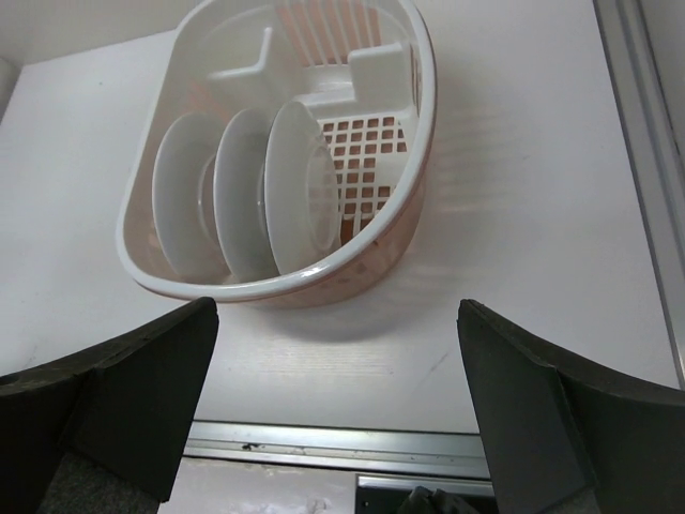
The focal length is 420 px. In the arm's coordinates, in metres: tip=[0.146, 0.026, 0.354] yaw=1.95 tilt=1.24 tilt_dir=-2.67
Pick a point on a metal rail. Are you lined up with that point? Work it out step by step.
Metal rail: at (428, 440)
Spot straight below the gripper: (438, 378)
Gap right in the image ≈ -0.015 m
Gap up in the image ≈ -0.064 m
Image right, in the arm's axes = (cos(yaw), sin(yaw)) = (cos(1.95), sin(1.95)) = (-0.370, 0.929)
Image up, in the arm's axes = (-sin(yaw), cos(yaw)) = (-0.929, -0.370)
Move = gap right × image right + gap up × image up = -0.015 × (-0.370, 0.929) + (-0.064) × (-0.929, -0.370) = (0.065, 0.010) m
New position = tip + move = (0.146, 0.026) + (0.065, 0.010) = (0.211, 0.036) m
Distance to move = √(0.065² + 0.010²) = 0.066 m
Lined up (within 0.02 m)? 0.066 ≥ 0.02, so no
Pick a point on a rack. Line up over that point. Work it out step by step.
Rack: at (420, 129)
Spot straight below the gripper: (438, 378)
Gap right in the image ≈ 0.015 m (measured parallel to the ground, though from here the point appears left of the landing spot)
Gap up in the image ≈ 0.204 m
Image right, in the arm's axes = (cos(yaw), sin(yaw)) = (cos(1.95), sin(1.95)) = (-0.370, 0.929)
Image up, in the arm's axes = (-sin(yaw), cos(yaw)) = (-0.929, -0.370)
Move = gap right × image right + gap up × image up = 0.015 × (-0.370, 0.929) + 0.204 × (-0.929, -0.370) = (-0.195, -0.062) m
New position = tip + move = (0.146, 0.026) + (-0.195, -0.062) = (-0.049, -0.036) m
Distance to move = √((-0.195)² + (-0.062)²) = 0.205 m
Lined up already (within 0.02 m)? 0.205 ≥ 0.02, so no
